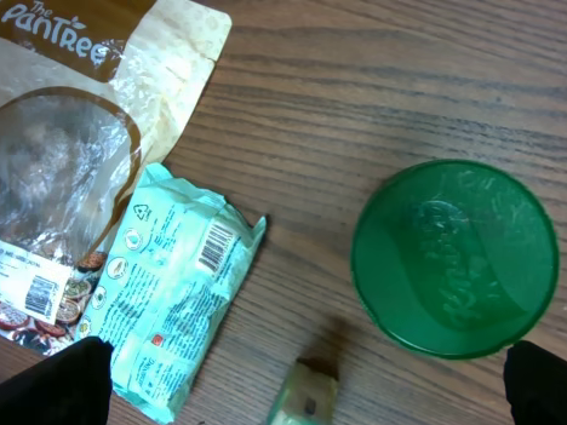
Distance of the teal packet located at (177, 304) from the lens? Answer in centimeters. 21.4
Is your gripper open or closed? My gripper is open.
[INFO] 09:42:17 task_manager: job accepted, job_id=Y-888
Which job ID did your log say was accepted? The accepted job ID was Y-888.
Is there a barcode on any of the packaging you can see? Yes, there is a barcode on the packaging.
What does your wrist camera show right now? I see a wooden surface holding a clear and brown pouch, a teal packet, a round green lid-like object and a small greenish item at the bottom edge, with dark gripper tips at both sides.
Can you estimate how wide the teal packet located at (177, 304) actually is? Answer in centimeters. 7.3
